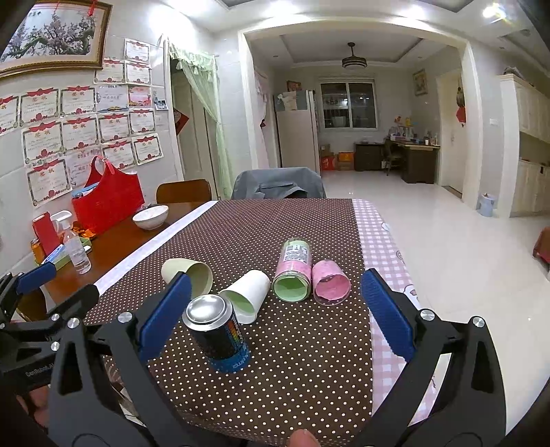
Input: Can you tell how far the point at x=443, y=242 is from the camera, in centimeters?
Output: approximately 157.4 centimeters
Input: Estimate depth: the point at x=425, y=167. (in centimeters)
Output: approximately 317.9 centimeters
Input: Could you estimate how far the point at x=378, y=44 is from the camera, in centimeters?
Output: approximately 262.6 centimeters
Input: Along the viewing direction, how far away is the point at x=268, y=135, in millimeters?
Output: approximately 3233 millimeters
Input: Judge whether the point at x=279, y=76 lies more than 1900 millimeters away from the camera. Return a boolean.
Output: true
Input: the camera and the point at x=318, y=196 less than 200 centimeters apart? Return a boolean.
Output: true
